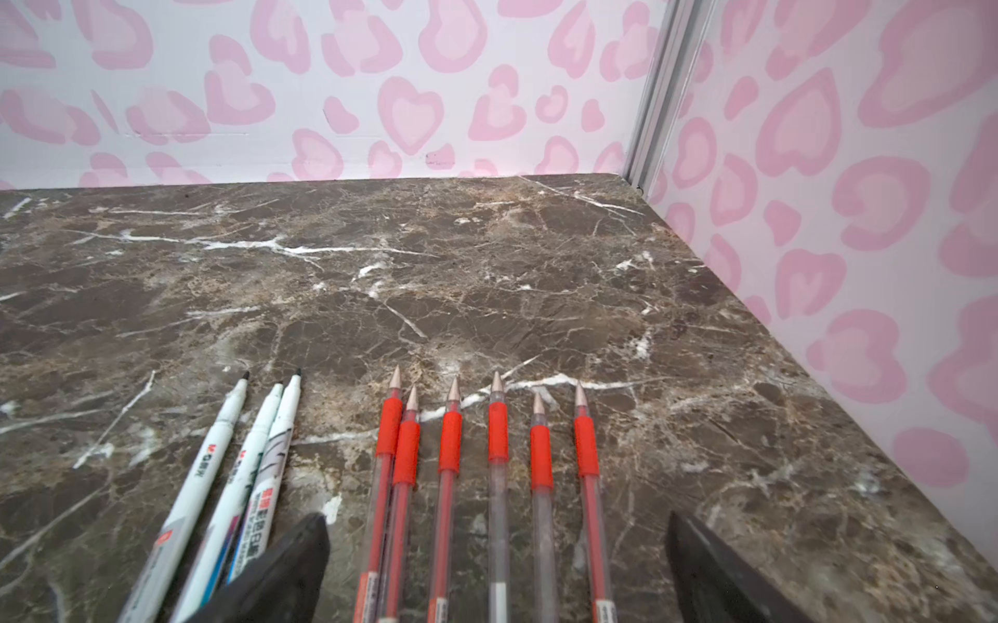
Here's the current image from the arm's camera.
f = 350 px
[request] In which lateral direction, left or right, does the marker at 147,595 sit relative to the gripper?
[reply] left
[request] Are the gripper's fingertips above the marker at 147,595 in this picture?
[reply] yes
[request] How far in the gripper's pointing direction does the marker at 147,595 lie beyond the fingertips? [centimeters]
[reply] 1.1 centimeters
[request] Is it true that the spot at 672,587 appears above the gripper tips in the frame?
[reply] no
